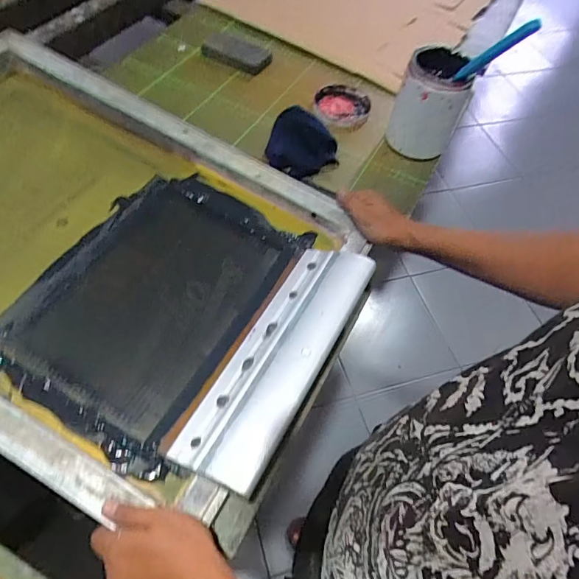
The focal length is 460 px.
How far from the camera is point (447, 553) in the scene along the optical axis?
0.25 m

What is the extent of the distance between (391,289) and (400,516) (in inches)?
59.21

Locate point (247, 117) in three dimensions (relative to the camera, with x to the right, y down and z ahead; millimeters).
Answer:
(-80, -330, 879)

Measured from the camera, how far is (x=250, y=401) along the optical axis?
459 millimetres

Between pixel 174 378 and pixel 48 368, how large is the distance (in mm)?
131

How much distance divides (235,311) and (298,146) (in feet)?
1.07

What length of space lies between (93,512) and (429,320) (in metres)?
1.61

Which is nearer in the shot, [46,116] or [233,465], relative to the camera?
[233,465]

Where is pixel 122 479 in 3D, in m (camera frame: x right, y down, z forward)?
(-0.156, 0.178, 0.428)

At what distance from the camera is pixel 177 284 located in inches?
22.13

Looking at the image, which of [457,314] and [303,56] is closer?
[303,56]

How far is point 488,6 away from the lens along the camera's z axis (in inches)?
40.78

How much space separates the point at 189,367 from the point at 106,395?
9.1 centimetres

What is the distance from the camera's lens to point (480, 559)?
0.756 ft

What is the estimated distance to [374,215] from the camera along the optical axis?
2.000 ft

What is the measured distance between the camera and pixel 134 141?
2.224ft

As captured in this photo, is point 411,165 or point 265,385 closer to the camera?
point 265,385

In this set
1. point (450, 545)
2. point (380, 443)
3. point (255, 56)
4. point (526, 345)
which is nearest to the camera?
point (450, 545)

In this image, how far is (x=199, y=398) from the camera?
0.48m

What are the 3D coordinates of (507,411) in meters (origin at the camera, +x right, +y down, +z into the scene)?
(0.132, 0.074, 0.278)

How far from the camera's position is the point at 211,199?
64.1 centimetres

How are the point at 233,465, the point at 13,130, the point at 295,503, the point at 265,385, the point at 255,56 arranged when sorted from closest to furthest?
the point at 233,465 < the point at 265,385 < the point at 13,130 < the point at 255,56 < the point at 295,503

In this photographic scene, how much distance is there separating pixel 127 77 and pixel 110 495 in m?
0.75
